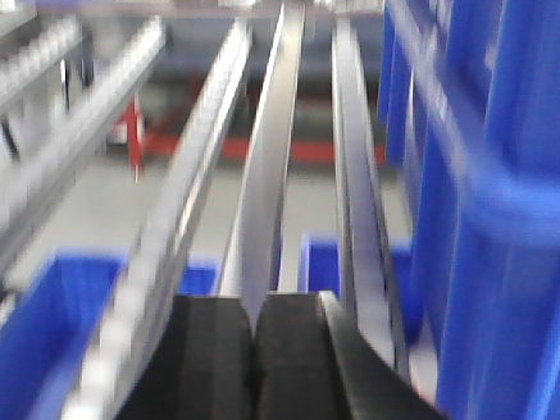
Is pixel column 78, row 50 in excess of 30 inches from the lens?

yep

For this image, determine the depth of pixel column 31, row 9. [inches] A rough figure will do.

42 inches

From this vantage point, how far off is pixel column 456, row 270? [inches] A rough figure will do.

13 inches

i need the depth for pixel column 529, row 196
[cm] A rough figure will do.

24 centimetres

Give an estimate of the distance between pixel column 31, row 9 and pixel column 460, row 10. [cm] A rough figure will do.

90 centimetres

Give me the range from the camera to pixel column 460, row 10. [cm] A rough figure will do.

37 centimetres

